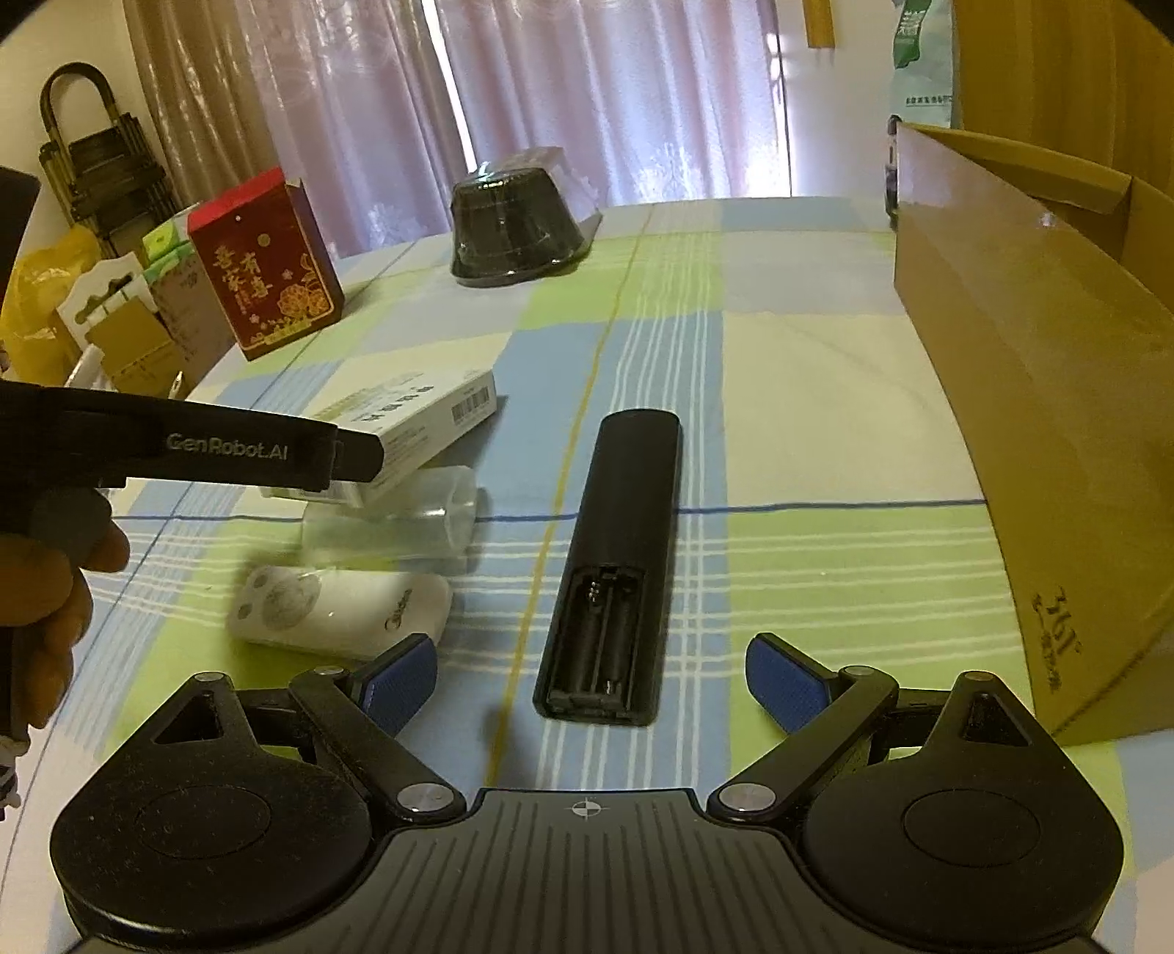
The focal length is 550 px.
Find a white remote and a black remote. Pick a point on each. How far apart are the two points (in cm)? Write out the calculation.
White remote: at (342, 606), depth ~ 20.5 cm
Black remote: at (621, 566), depth ~ 19.7 cm
Difference in the image plane ~ 11.3 cm
Depth difference = 20.5 - 19.7 = 0.8 cm
Total distance = sqrt(difference in the image plane**2 + depth difference**2) = sqrt(11.3**2 + 0.8**2) = 11.3 cm
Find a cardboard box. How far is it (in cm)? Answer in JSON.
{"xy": [1028, 412], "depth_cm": 15.0}
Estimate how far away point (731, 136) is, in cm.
108.5
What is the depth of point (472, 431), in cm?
29.3
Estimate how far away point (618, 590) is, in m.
0.192
